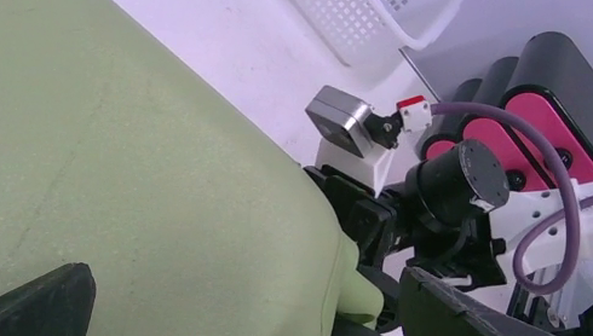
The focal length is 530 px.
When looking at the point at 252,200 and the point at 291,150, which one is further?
the point at 291,150

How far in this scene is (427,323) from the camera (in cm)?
12.2

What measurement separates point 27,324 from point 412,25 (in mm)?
730

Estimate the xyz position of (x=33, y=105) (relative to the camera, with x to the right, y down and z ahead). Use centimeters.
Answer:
(-8.4, -2.0, 16.4)

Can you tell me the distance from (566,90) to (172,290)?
2.032ft

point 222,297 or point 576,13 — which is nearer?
point 222,297

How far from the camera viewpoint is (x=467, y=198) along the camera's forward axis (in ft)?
1.274

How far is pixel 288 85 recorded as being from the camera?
0.632 m

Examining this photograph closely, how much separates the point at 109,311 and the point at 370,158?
0.245 m

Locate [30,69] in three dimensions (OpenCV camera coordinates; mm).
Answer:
(-87, -32, 169)

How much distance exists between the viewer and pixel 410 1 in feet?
2.776

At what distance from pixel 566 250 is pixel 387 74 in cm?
42.9

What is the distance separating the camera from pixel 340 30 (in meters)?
0.696

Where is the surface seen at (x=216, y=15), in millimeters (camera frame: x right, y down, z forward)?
(-92, -171, 603)

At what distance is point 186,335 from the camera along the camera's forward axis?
16.8 centimetres

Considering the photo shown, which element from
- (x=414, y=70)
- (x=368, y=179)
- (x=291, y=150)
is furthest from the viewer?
(x=414, y=70)

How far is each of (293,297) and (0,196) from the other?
0.113 meters

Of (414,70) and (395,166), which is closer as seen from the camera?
(395,166)

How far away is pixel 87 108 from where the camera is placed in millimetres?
177

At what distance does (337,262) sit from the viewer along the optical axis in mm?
234

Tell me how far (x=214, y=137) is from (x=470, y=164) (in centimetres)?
24.0

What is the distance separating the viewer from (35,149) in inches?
6.24

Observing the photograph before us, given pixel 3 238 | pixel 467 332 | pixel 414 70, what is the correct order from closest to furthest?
pixel 467 332
pixel 3 238
pixel 414 70
